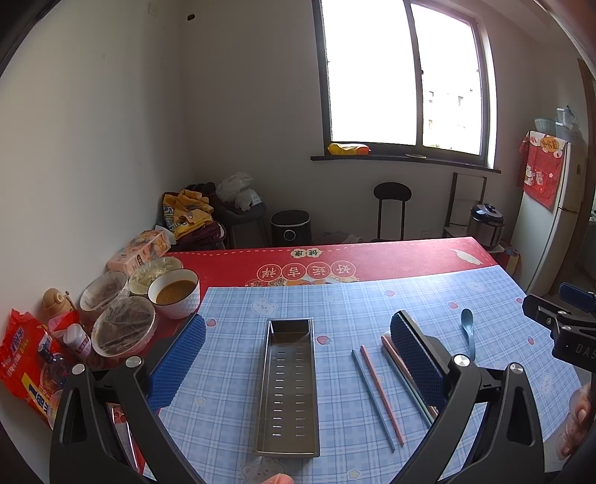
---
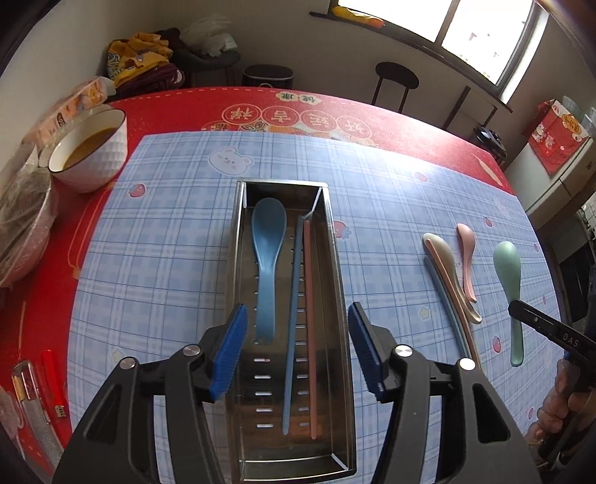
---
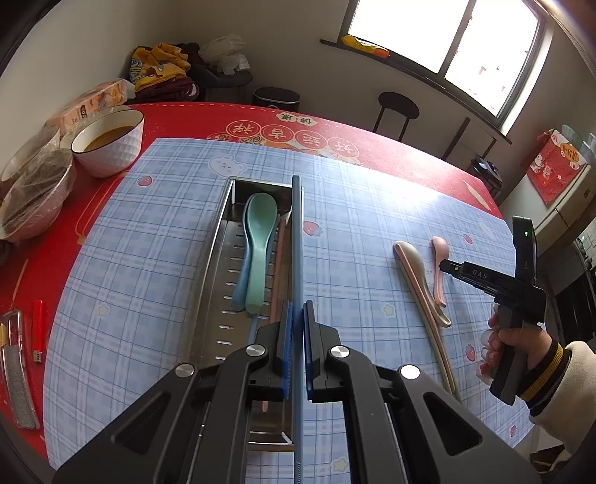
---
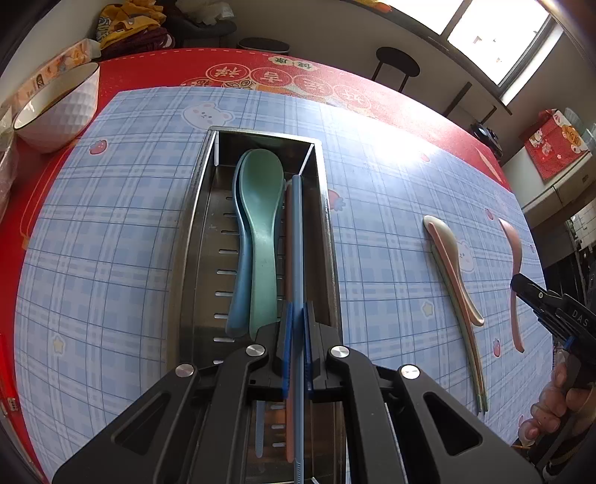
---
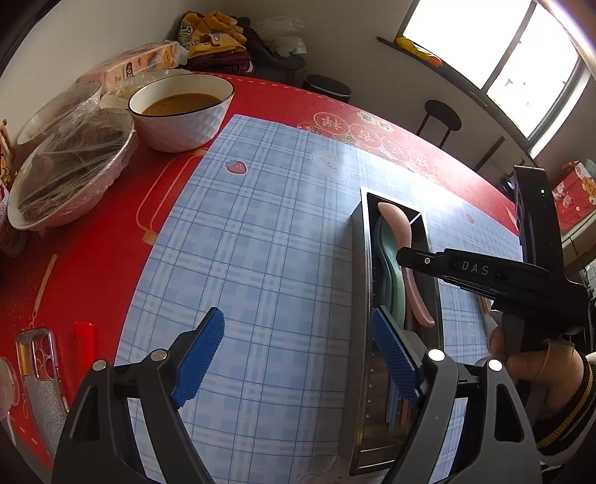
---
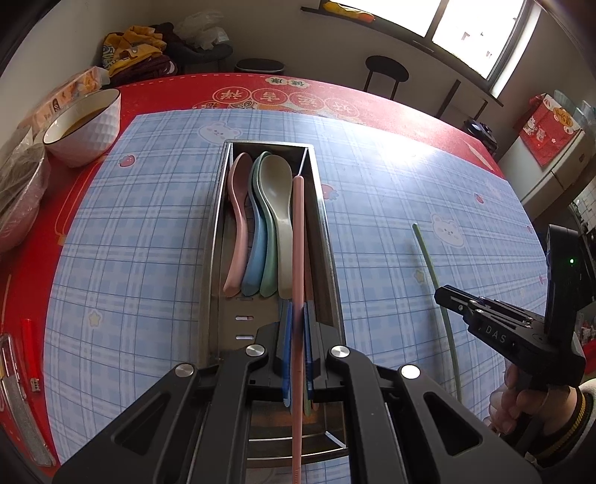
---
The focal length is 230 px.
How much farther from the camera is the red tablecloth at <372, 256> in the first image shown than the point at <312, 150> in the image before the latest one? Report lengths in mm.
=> 381 millimetres
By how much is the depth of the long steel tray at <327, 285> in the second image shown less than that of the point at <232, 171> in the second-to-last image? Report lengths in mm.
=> 63 millimetres
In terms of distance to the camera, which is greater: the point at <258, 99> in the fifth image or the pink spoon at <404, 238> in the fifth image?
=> the point at <258, 99> in the fifth image
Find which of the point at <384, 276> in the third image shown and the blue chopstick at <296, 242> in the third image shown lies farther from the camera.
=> the point at <384, 276> in the third image shown
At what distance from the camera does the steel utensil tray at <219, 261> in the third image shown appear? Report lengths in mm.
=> ~248 millimetres
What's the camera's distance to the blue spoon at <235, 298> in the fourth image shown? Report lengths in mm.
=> ~137 millimetres
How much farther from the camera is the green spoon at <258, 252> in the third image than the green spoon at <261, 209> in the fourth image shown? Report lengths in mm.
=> 72 millimetres
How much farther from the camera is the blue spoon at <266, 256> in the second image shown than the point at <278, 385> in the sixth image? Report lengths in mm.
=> 157 millimetres
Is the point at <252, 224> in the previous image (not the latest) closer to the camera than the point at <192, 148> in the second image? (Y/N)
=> Y
